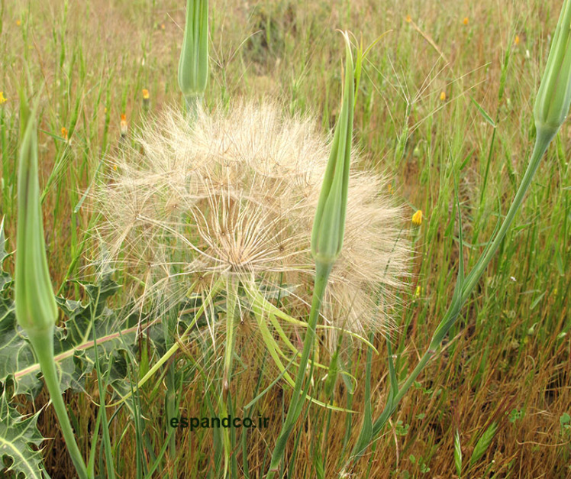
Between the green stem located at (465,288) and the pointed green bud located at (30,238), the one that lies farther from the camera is the green stem.
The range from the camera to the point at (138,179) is 0.331 metres.
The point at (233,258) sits 0.296 metres from the camera.
